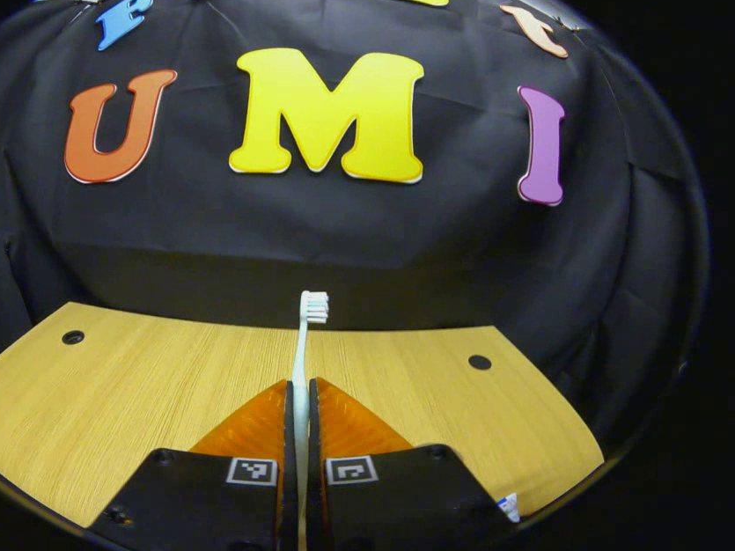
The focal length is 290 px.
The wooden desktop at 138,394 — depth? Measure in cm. 29.2 centimeters.
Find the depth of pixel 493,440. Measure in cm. 34.7 centimeters.
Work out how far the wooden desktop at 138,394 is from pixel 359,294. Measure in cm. 46.2 centimeters.
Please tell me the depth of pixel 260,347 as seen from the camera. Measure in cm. 49.5 centimeters.
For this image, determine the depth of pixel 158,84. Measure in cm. 29.8 centimeters.
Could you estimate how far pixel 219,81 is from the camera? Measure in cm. 33.8 centimeters.
